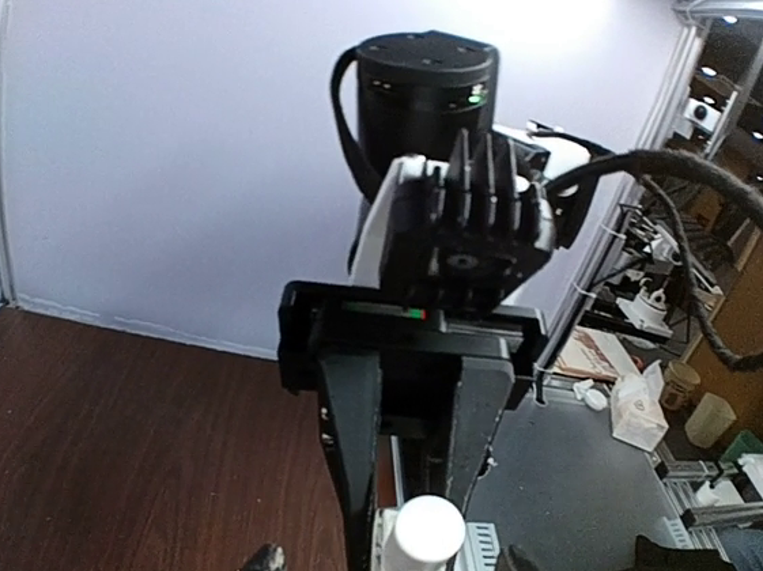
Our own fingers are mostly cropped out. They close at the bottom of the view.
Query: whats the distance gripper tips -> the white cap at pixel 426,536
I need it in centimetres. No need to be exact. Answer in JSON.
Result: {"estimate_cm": 1}
